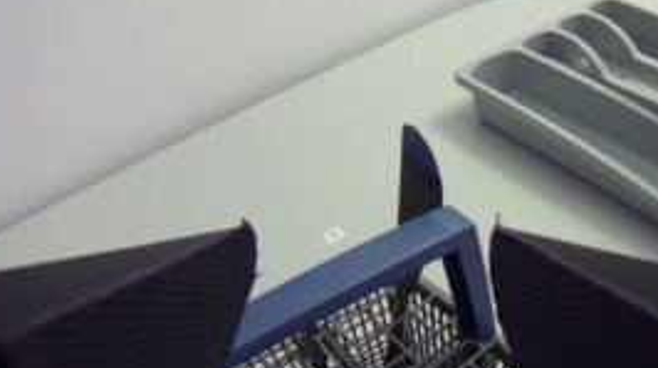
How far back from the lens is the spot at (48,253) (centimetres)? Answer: 56.4 cm
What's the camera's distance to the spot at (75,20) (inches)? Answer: 21.8 in
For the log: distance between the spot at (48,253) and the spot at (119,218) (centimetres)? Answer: 9.4 cm
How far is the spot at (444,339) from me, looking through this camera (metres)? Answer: 0.274 m
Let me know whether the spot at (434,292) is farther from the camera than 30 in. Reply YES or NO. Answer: NO
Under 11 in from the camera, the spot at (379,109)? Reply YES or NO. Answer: NO
